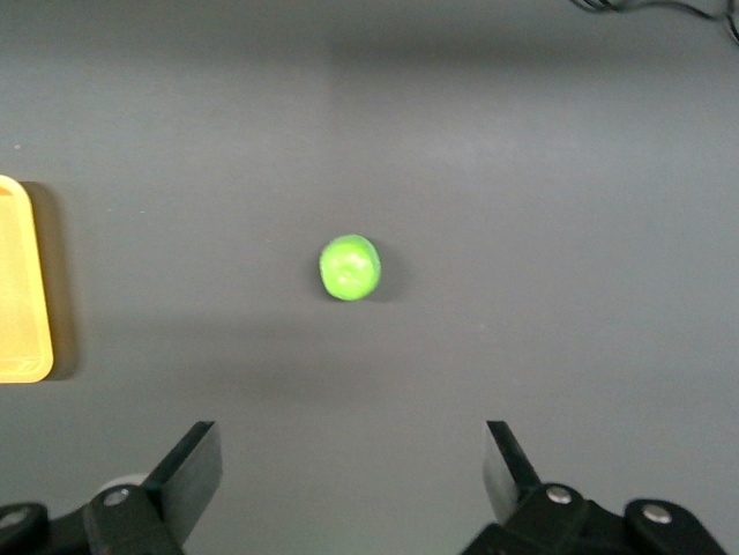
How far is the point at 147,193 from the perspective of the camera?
56.0cm

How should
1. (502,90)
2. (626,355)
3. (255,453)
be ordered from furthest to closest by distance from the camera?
(255,453) > (626,355) > (502,90)

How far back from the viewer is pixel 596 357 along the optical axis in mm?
581

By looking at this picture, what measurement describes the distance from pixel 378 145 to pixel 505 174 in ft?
0.520

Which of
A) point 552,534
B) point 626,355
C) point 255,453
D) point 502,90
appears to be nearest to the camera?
point 552,534

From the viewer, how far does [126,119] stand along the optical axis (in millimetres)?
545

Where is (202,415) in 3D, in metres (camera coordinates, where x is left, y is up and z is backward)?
(0.234, -0.188, -0.613)

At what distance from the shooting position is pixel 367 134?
540mm

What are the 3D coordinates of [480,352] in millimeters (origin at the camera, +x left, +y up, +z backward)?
(-142, -95, -585)

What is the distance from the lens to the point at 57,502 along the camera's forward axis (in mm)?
645

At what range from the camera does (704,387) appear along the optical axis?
0.584 metres

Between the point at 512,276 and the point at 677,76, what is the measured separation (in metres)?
0.299

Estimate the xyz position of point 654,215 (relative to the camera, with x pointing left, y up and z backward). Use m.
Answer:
(-0.347, 0.078, -0.546)

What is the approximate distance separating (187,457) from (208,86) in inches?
20.44

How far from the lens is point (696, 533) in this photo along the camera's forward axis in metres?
0.090

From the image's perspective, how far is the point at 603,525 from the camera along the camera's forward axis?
0.100 metres

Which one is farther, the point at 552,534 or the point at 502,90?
the point at 502,90

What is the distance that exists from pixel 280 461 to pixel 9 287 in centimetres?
42.8

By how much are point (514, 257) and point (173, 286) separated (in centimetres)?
43.9

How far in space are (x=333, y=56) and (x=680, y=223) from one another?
0.470 m

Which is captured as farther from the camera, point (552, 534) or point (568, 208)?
point (568, 208)

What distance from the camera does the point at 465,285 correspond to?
0.569m

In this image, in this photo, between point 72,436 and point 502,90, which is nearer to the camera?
point 502,90
